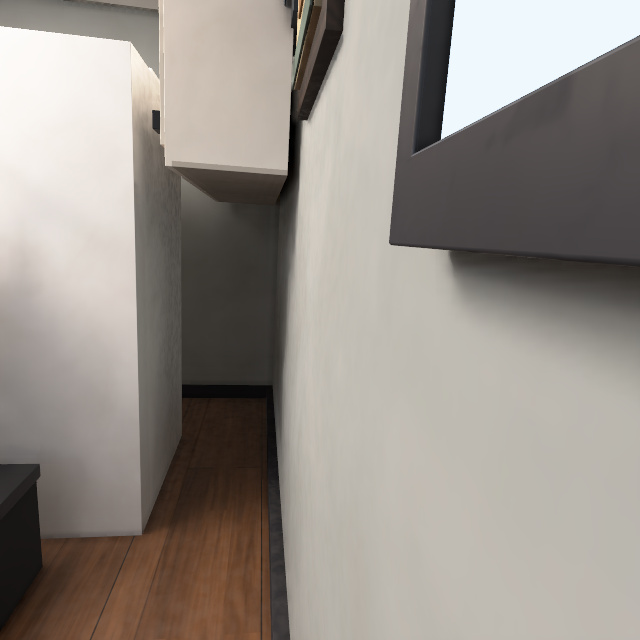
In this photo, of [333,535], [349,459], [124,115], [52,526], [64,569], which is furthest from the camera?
[52,526]

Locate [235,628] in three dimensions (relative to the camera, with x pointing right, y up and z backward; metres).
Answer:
(-0.272, -0.995, -1.376)

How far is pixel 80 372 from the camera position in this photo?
160.3cm

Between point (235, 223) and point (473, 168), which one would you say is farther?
point (235, 223)

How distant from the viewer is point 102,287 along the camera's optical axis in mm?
1553

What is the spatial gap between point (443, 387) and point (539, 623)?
12.9cm

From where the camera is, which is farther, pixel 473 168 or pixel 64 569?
pixel 64 569

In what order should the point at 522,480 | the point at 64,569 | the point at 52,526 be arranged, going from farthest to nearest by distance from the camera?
the point at 52,526
the point at 64,569
the point at 522,480

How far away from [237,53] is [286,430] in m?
1.32

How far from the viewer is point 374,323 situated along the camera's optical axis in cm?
44.6

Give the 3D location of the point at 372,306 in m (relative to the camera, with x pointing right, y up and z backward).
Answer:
(0.056, 0.014, -0.456)

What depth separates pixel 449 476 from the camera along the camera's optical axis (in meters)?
0.26

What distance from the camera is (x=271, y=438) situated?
96.74 inches

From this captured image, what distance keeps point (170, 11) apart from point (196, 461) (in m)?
2.03

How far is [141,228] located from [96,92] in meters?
0.46

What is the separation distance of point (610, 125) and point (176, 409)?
2.56 m

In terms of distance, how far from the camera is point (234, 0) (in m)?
1.32

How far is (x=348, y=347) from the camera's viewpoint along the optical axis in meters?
0.57

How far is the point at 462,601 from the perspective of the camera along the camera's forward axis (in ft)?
0.79

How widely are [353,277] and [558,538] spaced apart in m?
0.41

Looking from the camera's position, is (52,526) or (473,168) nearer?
(473,168)

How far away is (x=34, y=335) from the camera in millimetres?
1555

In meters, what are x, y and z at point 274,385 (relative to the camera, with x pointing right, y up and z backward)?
(-0.315, -0.454, -2.958)
